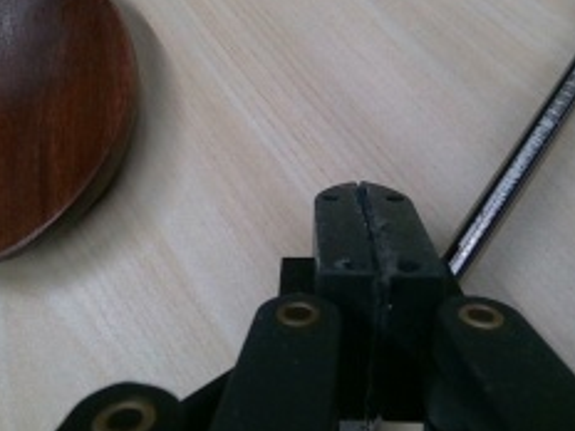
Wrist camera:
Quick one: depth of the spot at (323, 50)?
~14.2 cm
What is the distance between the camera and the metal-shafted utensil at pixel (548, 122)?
~11.9 cm
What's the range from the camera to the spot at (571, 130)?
~12.4 cm
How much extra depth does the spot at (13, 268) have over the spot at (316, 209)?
~4.3 cm
